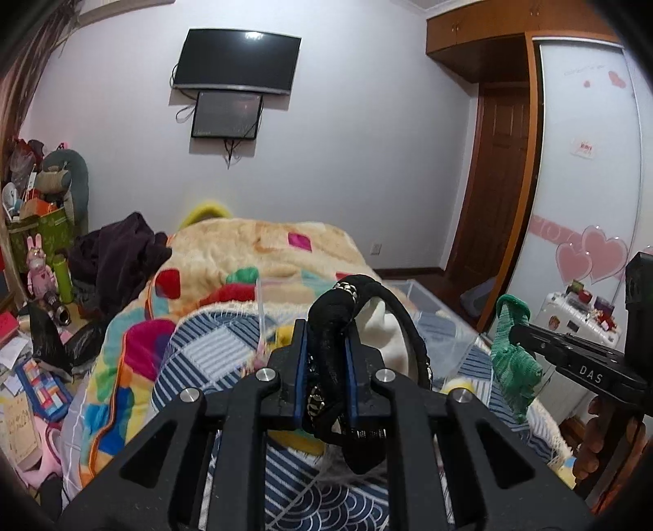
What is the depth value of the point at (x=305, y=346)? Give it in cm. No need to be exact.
10 cm
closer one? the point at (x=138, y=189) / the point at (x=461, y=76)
the point at (x=138, y=189)
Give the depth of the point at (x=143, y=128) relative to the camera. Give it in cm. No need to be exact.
104 cm
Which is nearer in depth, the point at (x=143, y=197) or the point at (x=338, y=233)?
the point at (x=338, y=233)
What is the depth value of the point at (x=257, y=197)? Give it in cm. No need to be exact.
151 cm
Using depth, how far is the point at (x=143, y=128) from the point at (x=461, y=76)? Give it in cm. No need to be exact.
262 cm
